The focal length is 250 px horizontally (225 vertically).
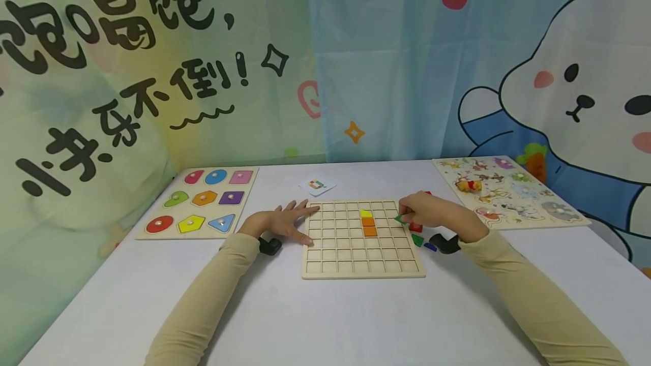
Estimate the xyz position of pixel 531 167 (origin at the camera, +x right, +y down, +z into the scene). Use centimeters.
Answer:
(59.1, -4.9, 69.2)

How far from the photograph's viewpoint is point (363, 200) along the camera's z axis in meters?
0.613

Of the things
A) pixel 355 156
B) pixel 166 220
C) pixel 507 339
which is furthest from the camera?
pixel 355 156

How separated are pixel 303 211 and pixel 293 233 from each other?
8.5cm

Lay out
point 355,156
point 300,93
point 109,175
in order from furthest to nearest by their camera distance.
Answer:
1. point 355,156
2. point 300,93
3. point 109,175

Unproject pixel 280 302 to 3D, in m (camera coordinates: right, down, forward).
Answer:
(-0.060, 0.221, 0.418)

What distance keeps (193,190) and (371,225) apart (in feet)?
1.557

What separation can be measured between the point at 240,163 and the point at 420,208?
1.869 feet

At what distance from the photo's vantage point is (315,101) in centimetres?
69.0

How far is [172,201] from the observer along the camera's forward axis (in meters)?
0.643

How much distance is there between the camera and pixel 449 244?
422 mm

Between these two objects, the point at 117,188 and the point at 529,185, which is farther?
the point at 529,185

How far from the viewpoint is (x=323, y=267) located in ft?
1.543

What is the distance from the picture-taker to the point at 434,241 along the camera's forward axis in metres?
0.440

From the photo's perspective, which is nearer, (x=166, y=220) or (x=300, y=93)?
(x=166, y=220)

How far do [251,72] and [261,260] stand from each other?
49.3 cm

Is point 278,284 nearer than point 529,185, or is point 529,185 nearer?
point 278,284

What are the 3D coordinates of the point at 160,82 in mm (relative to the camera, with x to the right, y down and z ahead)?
(-379, -273, 611)

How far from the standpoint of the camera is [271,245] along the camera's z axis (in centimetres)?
48.7

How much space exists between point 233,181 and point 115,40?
0.407 metres

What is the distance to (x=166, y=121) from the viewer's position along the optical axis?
676 millimetres

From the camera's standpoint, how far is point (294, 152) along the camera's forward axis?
790 mm

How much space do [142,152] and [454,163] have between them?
0.813 metres
